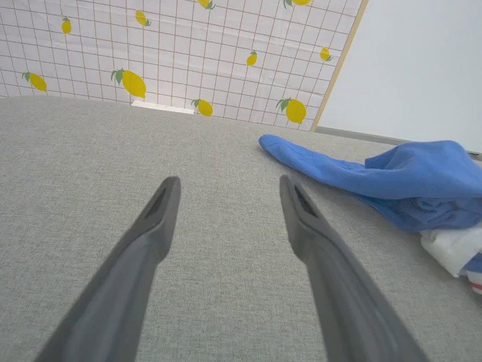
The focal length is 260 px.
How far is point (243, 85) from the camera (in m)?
0.807
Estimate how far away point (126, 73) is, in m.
0.790
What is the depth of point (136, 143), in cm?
30.7
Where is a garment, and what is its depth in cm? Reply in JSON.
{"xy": [407, 181], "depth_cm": 22.8}
